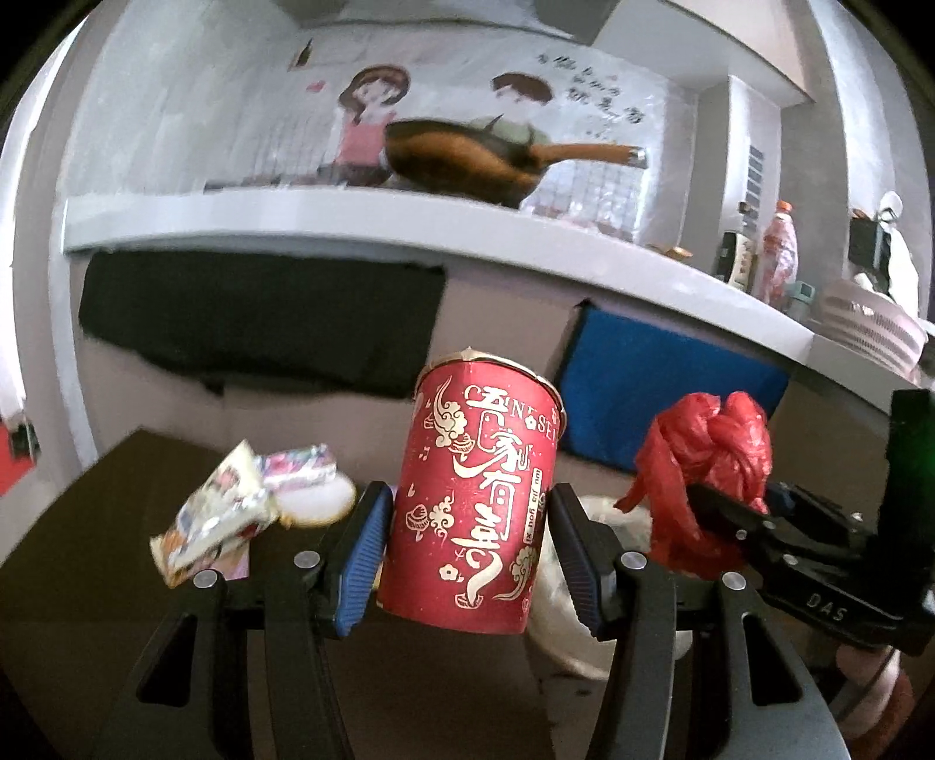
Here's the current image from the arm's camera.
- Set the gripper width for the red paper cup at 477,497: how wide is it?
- 45 mm.
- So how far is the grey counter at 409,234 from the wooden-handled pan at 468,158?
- 239 mm.
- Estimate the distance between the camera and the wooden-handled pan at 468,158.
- 456 mm.
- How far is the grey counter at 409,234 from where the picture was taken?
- 330 mm.
